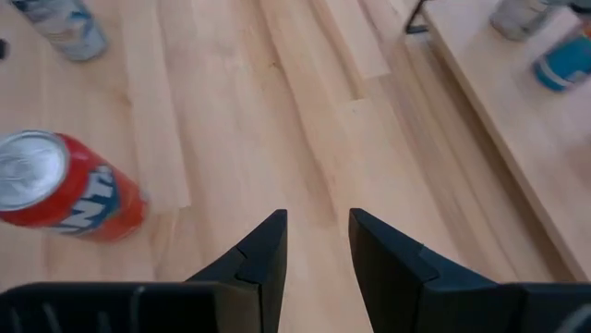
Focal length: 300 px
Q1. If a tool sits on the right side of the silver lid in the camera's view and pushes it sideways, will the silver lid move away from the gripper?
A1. yes

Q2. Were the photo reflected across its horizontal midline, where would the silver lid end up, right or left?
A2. left

